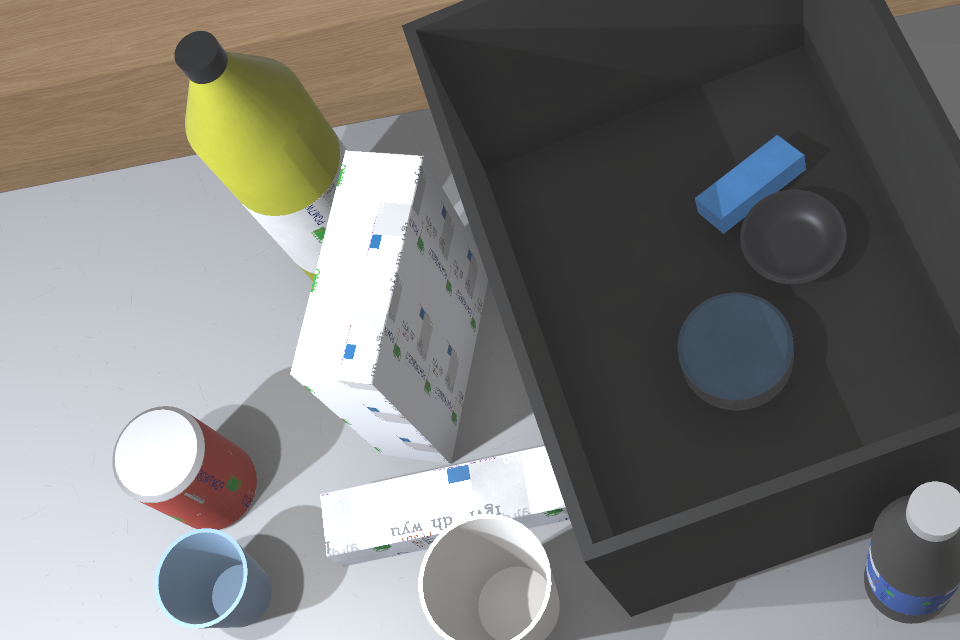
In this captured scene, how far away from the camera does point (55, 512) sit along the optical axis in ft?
3.617

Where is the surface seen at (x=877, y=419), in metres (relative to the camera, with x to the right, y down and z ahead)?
(0.292, 0.073, 0.971)

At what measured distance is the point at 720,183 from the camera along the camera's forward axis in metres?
1.036

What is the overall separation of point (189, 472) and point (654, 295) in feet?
1.256

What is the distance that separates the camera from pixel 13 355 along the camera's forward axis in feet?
3.827

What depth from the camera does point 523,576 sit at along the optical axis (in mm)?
989

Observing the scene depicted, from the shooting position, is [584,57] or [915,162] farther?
[584,57]

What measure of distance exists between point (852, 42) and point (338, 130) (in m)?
0.457

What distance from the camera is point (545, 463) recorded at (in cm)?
97.7

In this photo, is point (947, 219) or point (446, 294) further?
point (446, 294)

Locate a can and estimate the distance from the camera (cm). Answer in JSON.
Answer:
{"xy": [184, 469], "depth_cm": 96.6}

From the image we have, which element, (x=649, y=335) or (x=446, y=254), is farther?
(x=649, y=335)

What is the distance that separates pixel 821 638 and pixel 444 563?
0.888 feet

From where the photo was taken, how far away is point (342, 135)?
3.835ft

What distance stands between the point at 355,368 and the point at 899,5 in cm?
153.9

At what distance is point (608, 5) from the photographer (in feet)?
3.163

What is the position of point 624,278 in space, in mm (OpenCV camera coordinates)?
(116, -33, 1056)

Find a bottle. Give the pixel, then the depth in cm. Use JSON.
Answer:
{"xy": [915, 554], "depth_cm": 76.7}

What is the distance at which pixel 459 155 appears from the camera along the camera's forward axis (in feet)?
2.911
